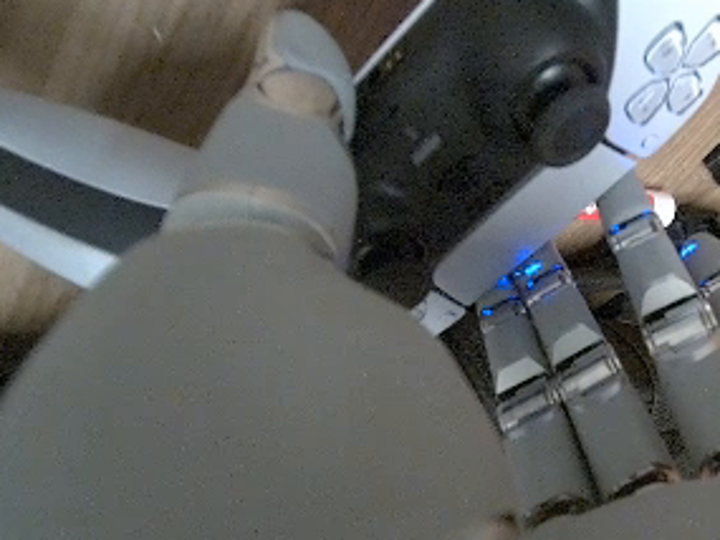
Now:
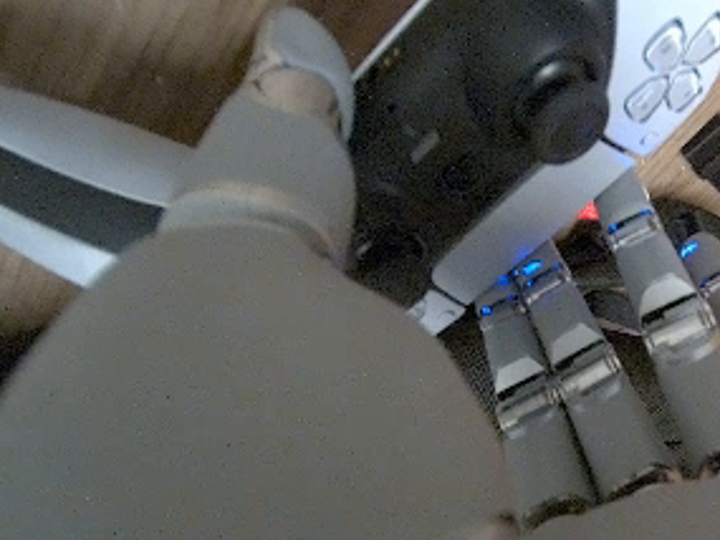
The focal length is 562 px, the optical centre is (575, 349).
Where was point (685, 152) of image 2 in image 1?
[707, 163]
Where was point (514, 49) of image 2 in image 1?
moved
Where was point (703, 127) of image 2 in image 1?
out of view
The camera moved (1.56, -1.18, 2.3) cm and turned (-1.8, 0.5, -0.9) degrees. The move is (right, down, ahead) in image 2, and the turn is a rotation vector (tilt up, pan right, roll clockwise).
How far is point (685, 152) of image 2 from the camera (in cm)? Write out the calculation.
Same point in image 1: (707, 163)
Lens distortion: small, but non-square pixels can throw off triangulation
Depth by eye ≈ 28.2 cm
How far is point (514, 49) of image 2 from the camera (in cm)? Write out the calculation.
Same point in image 1: it moved, so can't triangulate
Depth by eye ≈ 9.9 cm
